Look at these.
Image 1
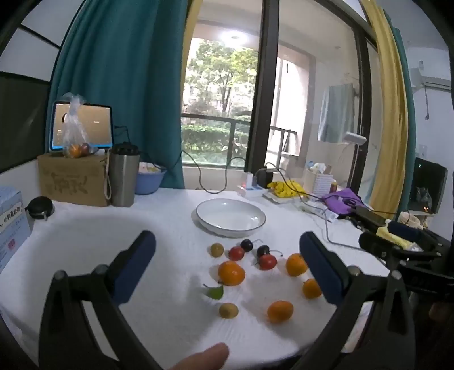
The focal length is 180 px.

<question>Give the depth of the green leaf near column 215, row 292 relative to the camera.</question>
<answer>about 0.220 meters</answer>
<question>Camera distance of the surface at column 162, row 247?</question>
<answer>about 0.307 meters</answer>
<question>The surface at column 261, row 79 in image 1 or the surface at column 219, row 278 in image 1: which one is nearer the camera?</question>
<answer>the surface at column 219, row 278 in image 1</answer>
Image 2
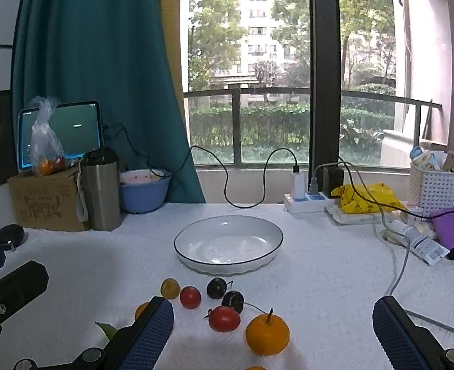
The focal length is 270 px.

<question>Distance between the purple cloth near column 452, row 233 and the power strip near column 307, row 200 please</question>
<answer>about 0.328 meters</answer>
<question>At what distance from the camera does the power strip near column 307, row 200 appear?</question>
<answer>about 0.604 meters</answer>
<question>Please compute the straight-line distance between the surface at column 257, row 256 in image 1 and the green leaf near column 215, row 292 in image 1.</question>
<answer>about 0.130 meters</answer>
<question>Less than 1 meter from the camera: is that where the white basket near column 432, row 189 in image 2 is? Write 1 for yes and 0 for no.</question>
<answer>1</answer>
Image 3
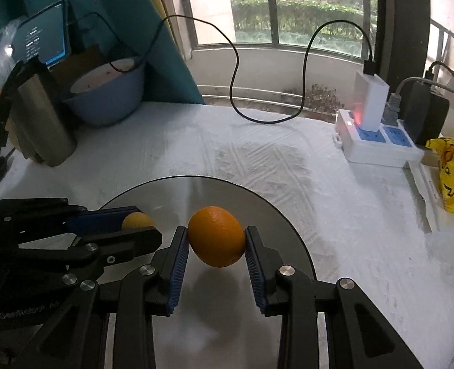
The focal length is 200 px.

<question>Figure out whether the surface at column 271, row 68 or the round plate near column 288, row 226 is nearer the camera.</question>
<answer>the round plate near column 288, row 226</answer>
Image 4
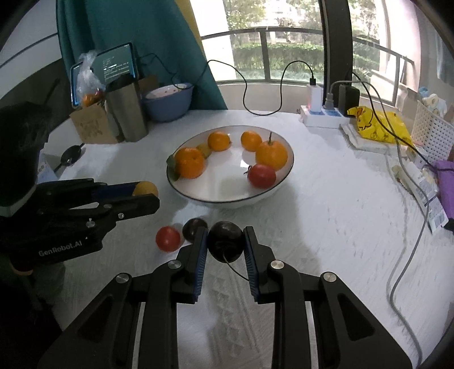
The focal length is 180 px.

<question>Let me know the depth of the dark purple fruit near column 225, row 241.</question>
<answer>about 0.106 meters</answer>
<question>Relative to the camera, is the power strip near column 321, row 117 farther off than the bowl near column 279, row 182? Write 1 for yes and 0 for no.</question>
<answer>1</answer>
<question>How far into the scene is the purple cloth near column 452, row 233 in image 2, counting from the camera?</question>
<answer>about 0.351 meters</answer>
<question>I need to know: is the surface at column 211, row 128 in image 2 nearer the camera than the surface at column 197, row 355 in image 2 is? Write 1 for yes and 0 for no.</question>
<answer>0</answer>
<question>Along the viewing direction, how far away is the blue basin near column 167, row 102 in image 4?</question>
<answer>about 0.386 meters</answer>
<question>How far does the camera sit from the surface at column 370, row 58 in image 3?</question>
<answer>about 0.149 meters</answer>
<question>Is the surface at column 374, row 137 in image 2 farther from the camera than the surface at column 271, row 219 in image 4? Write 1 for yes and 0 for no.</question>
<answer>1</answer>
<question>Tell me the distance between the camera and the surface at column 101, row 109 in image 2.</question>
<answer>about 0.717 meters</answer>
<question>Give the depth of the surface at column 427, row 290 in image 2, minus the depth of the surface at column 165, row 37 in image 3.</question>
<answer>0.064 meters</answer>
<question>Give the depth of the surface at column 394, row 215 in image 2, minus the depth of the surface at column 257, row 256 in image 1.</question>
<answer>0.170 meters</answer>
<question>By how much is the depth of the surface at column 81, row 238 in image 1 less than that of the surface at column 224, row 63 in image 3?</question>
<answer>1.337 meters</answer>
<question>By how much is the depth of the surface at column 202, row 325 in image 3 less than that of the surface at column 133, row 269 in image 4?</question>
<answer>0.055 meters</answer>
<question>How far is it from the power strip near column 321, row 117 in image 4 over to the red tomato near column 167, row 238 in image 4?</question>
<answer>about 0.359 meters</answer>
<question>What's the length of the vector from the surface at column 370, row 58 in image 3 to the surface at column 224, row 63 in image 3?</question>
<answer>about 1.726 meters</answer>
